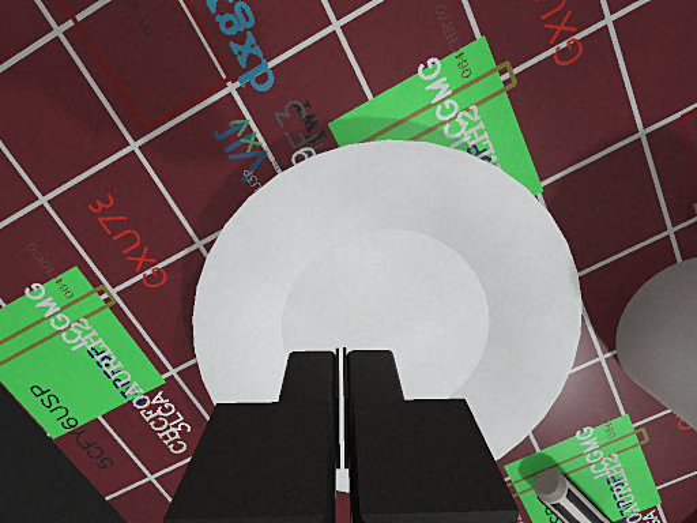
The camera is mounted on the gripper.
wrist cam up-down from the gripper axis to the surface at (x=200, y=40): up 4.2 inches
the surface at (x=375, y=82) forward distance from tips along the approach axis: 4.2 inches
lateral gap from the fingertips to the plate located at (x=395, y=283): right 1.2 inches
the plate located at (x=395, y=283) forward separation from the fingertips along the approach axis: 3.9 inches
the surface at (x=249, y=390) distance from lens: 8.4 inches
